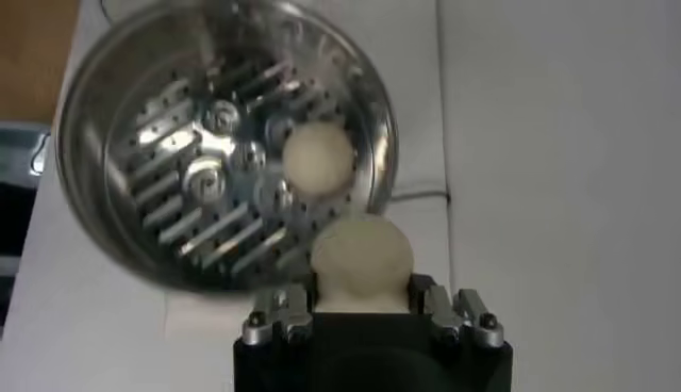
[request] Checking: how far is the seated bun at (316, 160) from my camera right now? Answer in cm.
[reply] approximately 35.8 cm
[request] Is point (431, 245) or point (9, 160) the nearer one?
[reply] point (431, 245)
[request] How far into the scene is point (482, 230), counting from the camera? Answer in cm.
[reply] approximately 57.9 cm
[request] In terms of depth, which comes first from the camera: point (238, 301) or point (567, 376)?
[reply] point (238, 301)
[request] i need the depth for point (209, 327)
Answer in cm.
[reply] approximately 29.2 cm
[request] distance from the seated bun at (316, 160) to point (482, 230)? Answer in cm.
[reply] approximately 35.3 cm
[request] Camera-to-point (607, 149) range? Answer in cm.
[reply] approximately 66.9 cm
